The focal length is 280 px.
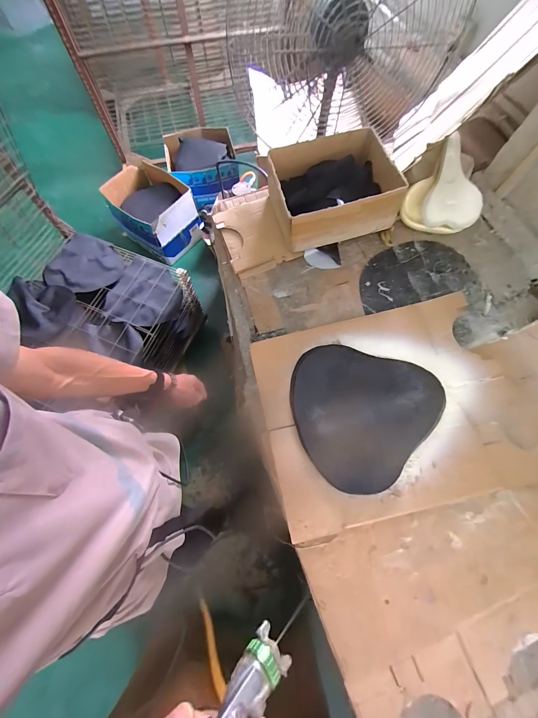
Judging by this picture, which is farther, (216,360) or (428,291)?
(216,360)

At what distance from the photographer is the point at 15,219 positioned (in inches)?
42.90

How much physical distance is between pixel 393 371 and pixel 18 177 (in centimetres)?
152.4

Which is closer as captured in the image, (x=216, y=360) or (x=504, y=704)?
(x=504, y=704)

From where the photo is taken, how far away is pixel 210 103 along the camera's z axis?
2.093 m

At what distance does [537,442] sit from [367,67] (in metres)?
1.155

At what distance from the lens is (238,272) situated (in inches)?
33.17

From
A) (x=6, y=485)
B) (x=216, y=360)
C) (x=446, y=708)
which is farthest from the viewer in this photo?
(x=216, y=360)

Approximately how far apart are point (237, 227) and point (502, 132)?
115.7 centimetres

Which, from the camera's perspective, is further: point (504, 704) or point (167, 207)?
point (167, 207)

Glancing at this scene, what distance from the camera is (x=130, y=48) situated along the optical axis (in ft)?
5.409

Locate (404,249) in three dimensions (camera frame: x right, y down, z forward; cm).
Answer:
(41.5, -33.5, 84.4)

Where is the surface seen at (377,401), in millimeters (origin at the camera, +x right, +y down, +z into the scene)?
(265, 102, 684)

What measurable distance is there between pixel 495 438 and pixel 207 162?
2.210 meters

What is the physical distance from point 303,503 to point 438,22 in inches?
53.74

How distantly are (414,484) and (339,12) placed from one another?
1.178 m

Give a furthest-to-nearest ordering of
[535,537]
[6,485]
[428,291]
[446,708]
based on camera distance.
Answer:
[428,291], [535,537], [446,708], [6,485]

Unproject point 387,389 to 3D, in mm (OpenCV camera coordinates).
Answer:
(292, 76, 691)

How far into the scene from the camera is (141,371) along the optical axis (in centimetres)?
57.0

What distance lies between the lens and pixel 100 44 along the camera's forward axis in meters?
1.609

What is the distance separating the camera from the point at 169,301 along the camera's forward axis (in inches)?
45.51

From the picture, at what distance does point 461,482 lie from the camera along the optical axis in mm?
634

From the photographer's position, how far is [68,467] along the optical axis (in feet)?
1.034
